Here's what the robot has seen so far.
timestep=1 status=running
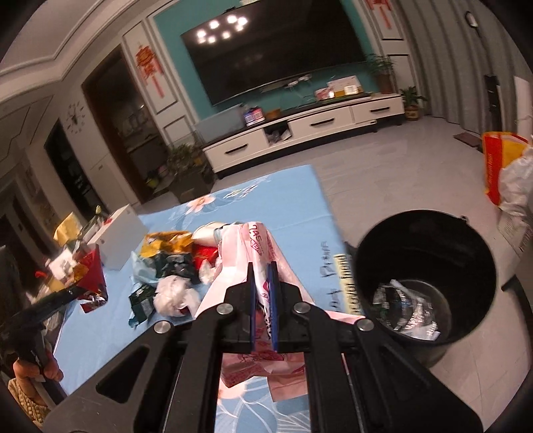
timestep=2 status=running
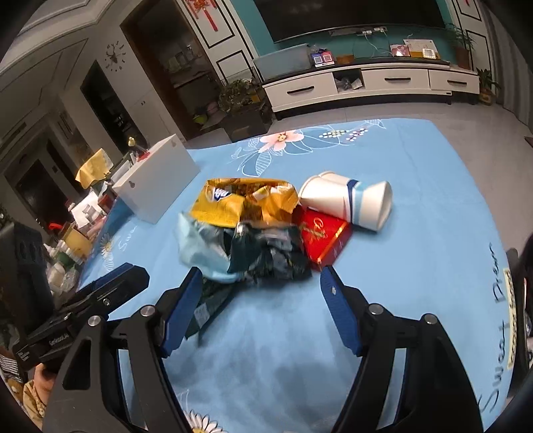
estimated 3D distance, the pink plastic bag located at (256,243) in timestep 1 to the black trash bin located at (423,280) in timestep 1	40 centimeters.
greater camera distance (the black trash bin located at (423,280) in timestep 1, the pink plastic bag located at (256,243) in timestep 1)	The black trash bin.
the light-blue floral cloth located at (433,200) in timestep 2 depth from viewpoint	19 centimeters.
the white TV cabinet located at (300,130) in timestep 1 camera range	171 centimeters.
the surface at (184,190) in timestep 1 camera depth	186 centimeters.
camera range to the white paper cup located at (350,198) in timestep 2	18 centimeters.
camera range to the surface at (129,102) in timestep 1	221 centimeters.
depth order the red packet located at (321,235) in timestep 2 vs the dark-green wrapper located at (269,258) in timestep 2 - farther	The red packet.
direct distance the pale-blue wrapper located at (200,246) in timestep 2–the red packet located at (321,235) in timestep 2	12 centimeters.
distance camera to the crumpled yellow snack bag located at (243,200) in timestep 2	18 centimeters.
